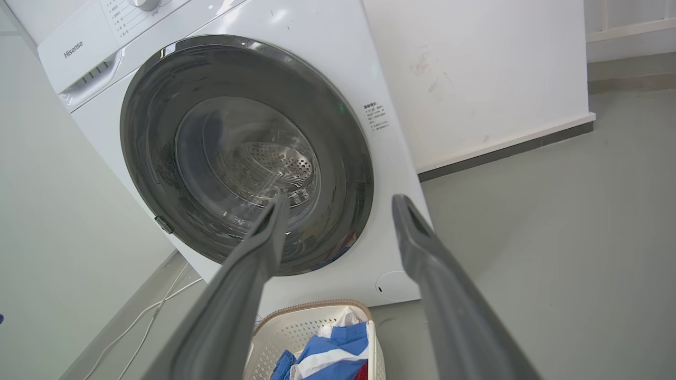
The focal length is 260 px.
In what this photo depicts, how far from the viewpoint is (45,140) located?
99.6 cm

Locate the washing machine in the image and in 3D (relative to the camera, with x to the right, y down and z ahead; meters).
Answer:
[316, 37], at (-0.028, -0.220, 0.381)

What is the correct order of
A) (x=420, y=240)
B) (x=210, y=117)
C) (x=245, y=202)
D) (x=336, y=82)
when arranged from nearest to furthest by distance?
1. (x=420, y=240)
2. (x=336, y=82)
3. (x=210, y=117)
4. (x=245, y=202)

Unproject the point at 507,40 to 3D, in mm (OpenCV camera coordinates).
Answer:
(571, -487, 843)

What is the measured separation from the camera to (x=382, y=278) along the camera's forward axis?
61.5cm

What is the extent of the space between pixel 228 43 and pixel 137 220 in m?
1.29

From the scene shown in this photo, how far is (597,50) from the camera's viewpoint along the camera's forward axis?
1.14 meters

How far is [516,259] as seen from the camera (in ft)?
2.15

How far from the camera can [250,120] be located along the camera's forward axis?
0.49 metres

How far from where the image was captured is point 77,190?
1.07 metres

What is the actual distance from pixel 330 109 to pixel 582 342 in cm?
62.3

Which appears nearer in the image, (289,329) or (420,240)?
(420,240)

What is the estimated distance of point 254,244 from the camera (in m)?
0.08

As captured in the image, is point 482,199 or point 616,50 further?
point 616,50

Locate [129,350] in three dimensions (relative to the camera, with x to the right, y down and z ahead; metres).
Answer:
(-0.802, 0.636, 0.970)

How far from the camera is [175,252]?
1.41 meters

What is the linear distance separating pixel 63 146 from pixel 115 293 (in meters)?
0.67

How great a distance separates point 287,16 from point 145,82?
0.25m
